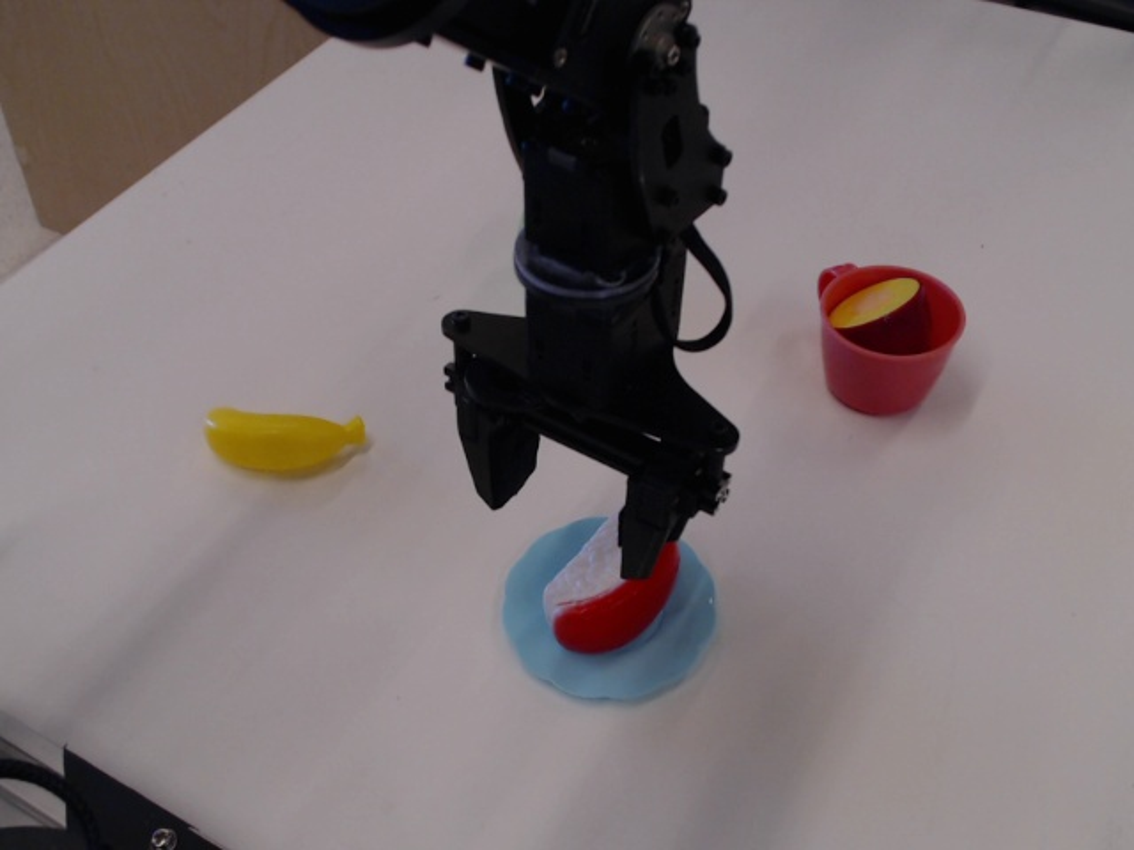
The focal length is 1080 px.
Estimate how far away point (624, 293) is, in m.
0.283
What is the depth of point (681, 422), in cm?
30.9
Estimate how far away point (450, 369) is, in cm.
35.4
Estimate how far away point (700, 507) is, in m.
0.321
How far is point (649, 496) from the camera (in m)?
0.316
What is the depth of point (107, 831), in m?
0.257
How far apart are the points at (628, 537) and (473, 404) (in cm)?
6.4
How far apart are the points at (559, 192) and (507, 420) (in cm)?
10.1
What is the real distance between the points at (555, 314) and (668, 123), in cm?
6.4
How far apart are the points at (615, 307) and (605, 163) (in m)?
0.044
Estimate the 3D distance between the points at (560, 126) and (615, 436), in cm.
9.9
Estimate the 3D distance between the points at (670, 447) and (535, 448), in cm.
7.5
